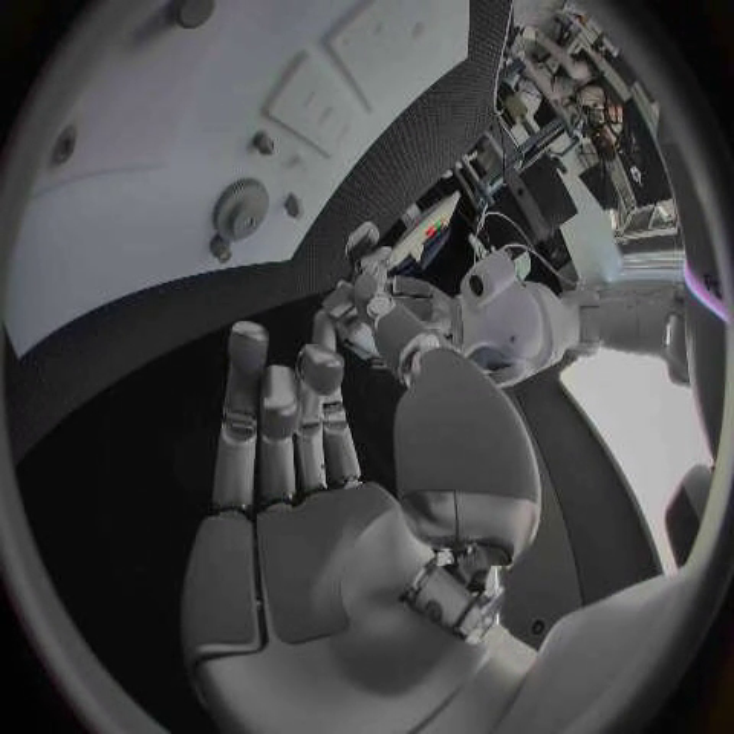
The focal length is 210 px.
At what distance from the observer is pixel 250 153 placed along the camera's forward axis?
0.411 feet

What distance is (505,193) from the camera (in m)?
0.810

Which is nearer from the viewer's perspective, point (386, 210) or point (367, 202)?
point (367, 202)

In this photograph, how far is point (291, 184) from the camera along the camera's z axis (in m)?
0.194

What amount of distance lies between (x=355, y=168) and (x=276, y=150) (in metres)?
0.149

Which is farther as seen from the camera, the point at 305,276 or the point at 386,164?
the point at 305,276

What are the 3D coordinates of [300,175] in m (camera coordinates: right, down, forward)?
(-0.070, -0.177, 0.191)

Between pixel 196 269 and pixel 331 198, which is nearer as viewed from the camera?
pixel 196 269

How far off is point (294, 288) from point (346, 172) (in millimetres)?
256

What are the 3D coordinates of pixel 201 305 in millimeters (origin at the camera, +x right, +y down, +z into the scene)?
(-223, -68, 229)

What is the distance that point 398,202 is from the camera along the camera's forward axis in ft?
1.499

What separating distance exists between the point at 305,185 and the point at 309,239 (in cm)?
12.0

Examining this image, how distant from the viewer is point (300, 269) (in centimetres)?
39.7

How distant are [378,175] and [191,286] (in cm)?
32.3

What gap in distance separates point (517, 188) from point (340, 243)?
3.421 feet

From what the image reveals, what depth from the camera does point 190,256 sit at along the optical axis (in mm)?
156

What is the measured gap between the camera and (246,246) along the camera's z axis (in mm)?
221

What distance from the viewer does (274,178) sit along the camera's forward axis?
0.168 meters

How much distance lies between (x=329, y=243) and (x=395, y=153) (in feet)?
0.636

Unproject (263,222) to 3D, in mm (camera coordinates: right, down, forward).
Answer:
(-119, -141, 211)

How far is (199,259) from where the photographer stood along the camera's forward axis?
0.170m

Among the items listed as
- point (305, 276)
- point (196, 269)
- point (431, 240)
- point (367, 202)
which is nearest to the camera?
point (196, 269)

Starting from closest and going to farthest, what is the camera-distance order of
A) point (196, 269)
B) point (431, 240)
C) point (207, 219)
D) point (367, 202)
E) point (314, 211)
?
1. point (207, 219)
2. point (196, 269)
3. point (314, 211)
4. point (367, 202)
5. point (431, 240)
